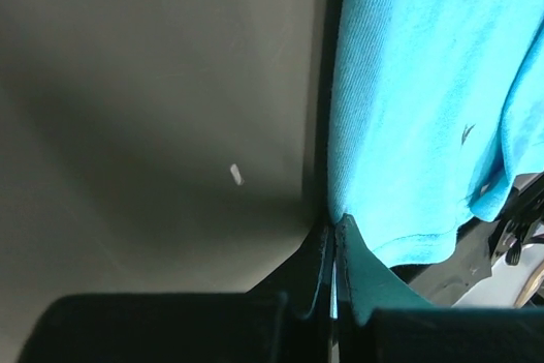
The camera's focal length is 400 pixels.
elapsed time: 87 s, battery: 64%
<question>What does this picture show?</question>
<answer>A close wrist-camera view of dark gripper fingers at the edge of a bright blue cloth beside a plain grey-brown surface.</answer>
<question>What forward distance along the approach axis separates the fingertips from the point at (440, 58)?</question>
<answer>34 millimetres</answer>
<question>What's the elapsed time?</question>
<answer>The elapsed time is 87 s.</answer>
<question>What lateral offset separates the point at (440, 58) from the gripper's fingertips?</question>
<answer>35 millimetres to the right</answer>
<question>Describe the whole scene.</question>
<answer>A plain grey-brown surface with a small pale fleck on it fills the left side, and a bright blue cloth with a small dark mark hangs or lies at the upper right. Dark gripper fingers reach up from the bottom and meet at the cloth's edge. Some cluttered items, including what look like utensils, are partly visible at the lower right.</answer>
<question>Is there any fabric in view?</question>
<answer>Yes, there is.</answer>
